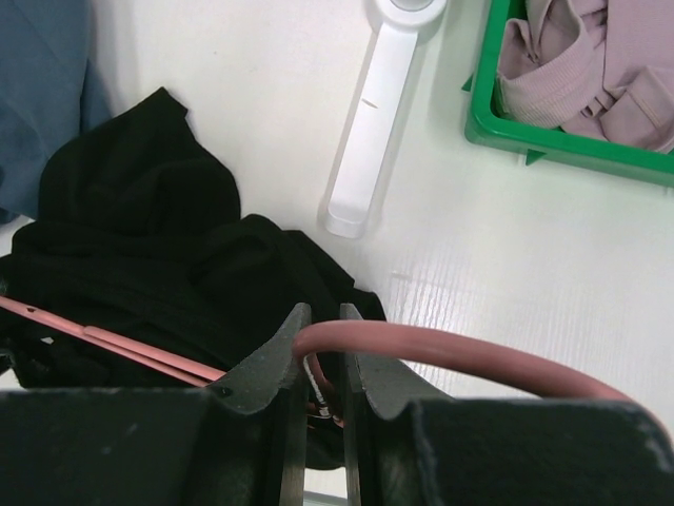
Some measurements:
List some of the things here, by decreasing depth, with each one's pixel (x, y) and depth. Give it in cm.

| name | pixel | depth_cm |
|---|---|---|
| white plastic handle | [364, 151] | 30.1 |
| black cloth | [140, 233] | 27.6 |
| blue cloth | [51, 93] | 26.9 |
| pink cloth | [595, 69] | 26.9 |
| green plastic basket | [483, 127] | 26.0 |

